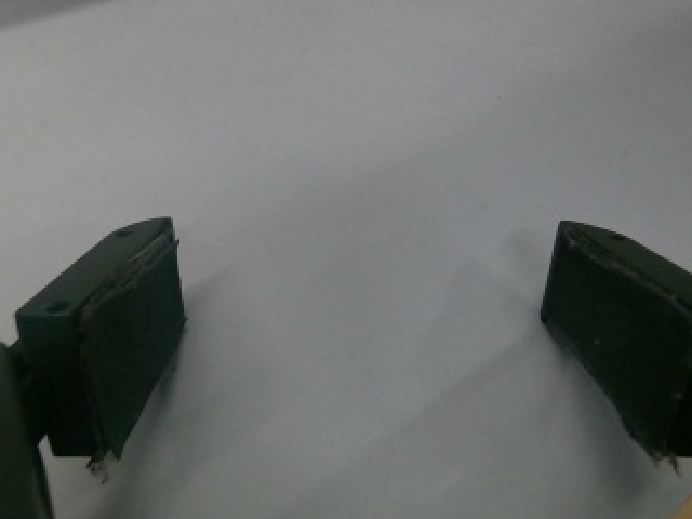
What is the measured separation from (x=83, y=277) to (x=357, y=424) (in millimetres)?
56

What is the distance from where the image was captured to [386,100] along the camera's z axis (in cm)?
14.6

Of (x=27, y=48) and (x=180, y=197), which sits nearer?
(x=180, y=197)

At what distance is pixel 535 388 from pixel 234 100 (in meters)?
0.115

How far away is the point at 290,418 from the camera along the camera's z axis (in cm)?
9.1

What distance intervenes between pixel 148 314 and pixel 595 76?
0.513 feet

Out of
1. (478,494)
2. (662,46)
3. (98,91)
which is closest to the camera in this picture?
(478,494)

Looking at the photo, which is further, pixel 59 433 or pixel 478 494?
pixel 478 494

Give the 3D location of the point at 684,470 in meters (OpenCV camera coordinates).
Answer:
(0.059, 0.037, 0.083)

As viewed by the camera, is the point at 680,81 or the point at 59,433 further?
the point at 680,81

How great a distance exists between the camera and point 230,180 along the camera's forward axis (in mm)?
125

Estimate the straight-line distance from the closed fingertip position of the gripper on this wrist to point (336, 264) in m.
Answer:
0.008

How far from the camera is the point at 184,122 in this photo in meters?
0.137

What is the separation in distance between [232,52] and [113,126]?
48 mm

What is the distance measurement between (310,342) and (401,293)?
0.024 m

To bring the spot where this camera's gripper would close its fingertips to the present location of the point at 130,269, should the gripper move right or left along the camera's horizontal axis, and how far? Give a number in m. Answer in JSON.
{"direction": "left", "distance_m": 0.035}

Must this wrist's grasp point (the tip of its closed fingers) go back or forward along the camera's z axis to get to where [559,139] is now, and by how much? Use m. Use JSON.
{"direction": "forward", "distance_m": 0.031}

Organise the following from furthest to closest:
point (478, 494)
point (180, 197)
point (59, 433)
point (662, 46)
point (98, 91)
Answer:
1. point (662, 46)
2. point (98, 91)
3. point (180, 197)
4. point (478, 494)
5. point (59, 433)

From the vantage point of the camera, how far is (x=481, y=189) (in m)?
0.127

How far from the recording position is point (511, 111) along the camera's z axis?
14.5cm

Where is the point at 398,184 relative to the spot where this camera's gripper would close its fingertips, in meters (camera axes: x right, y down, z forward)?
(0.012, -0.015, 0.018)

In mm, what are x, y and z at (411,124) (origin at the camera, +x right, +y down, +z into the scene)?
(19, -40, 140)

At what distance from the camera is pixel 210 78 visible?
5.85 inches

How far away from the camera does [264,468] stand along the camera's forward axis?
8.6 centimetres

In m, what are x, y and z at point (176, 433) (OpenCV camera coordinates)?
(-0.033, 0.033, 0.089)

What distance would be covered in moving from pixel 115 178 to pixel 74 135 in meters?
0.023

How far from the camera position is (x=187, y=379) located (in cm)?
9.5
